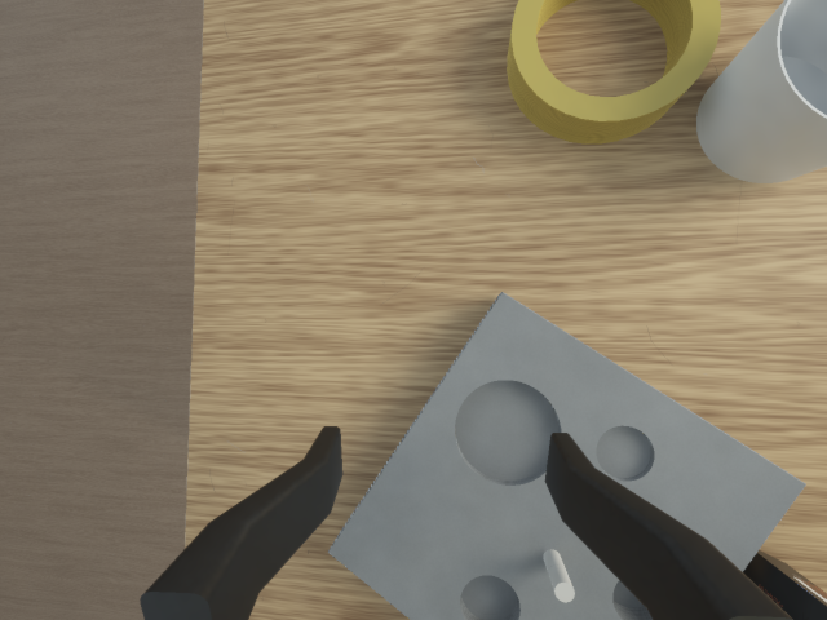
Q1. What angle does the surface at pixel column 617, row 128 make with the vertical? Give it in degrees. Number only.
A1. 0

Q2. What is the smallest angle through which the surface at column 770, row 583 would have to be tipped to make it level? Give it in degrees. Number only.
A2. 90

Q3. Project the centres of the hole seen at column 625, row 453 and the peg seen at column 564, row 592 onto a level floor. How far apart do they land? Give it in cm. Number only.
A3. 6.4

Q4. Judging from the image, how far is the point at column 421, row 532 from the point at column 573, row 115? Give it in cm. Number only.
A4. 23.1

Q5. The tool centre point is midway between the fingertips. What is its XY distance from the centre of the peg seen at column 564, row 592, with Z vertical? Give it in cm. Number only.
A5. 8.2

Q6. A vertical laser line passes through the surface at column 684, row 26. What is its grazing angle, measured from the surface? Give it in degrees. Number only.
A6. 0

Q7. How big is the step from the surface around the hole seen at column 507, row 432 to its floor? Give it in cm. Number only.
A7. 0.6

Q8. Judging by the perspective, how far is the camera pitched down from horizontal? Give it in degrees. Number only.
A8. 81

